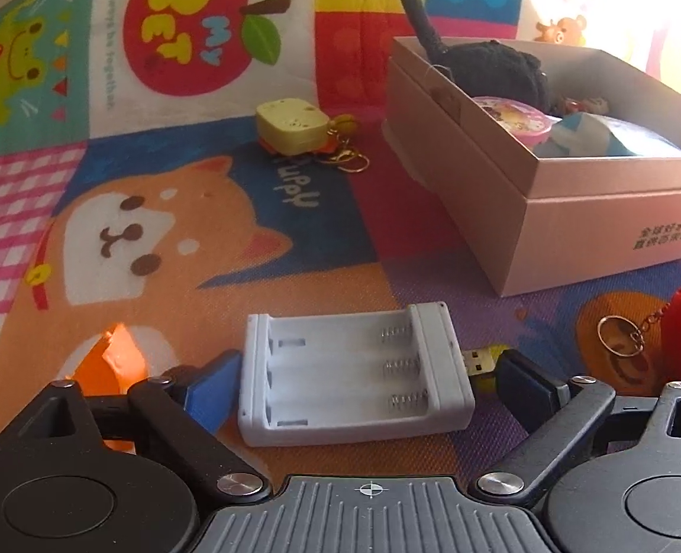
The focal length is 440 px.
Relative to the camera, the pale blue packet seen at (605, 136) sits at a depth of 22.2 cm.
The spot at pixel (351, 455) is at a depth of 13.6 cm.
In camera coordinates, the spot at pixel (491, 146) has a depth of 17.2 cm.
Measured from the camera, the spot at pixel (319, 353) is 14.8 cm away.
